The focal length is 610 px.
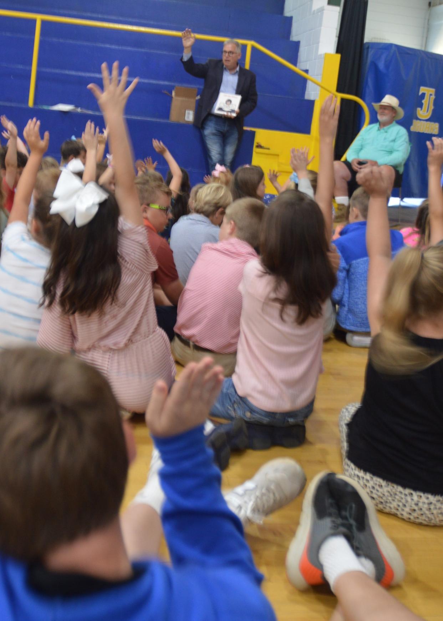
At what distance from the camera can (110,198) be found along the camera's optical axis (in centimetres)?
192

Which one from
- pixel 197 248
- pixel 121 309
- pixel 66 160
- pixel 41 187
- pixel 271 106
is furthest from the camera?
pixel 271 106

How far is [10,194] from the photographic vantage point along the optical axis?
10.5ft

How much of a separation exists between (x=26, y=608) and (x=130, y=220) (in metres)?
1.62

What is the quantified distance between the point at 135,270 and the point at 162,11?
672cm

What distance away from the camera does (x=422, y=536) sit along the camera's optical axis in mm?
1747

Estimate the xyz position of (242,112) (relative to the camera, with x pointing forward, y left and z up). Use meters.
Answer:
(6.03, -0.21, 1.97)

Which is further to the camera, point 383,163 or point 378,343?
point 383,163

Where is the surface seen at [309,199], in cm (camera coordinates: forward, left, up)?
(205, -30, 38)

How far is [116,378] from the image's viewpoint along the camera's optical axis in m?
2.16

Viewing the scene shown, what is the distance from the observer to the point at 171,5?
770cm

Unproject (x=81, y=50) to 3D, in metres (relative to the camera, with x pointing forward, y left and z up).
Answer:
(6.86, 1.58, 2.94)

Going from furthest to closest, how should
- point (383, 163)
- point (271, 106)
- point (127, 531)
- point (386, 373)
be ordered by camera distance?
point (271, 106), point (383, 163), point (386, 373), point (127, 531)

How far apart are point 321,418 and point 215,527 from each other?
1.71 meters

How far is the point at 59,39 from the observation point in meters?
7.01

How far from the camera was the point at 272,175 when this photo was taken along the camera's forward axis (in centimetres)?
430

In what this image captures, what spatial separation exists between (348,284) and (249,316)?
1454 millimetres

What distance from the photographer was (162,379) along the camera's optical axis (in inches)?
88.1

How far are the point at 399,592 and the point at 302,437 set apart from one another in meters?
0.76

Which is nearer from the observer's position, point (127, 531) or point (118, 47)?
point (127, 531)

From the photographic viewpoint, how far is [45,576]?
21.9 inches

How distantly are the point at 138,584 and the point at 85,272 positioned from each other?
145 cm

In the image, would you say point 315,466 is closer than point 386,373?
No
